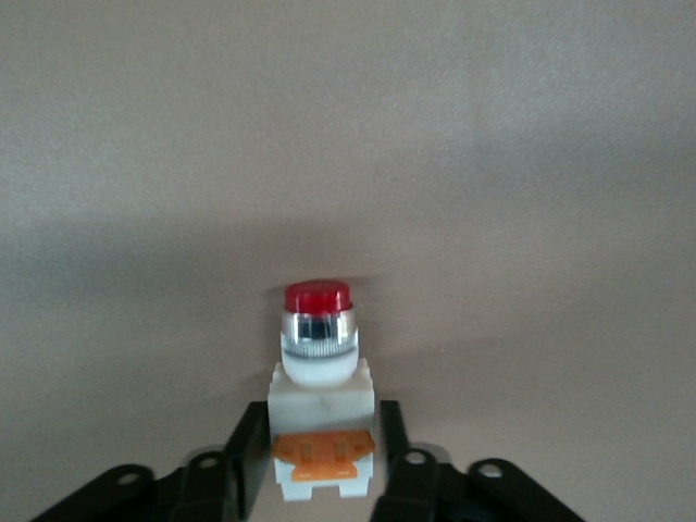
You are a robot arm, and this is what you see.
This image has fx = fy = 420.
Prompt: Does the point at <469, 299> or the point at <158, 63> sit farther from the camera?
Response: point at <469, 299>

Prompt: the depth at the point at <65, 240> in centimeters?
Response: 15.3

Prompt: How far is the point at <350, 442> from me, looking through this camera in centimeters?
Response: 14.8

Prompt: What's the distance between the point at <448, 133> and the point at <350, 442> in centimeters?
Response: 11.7

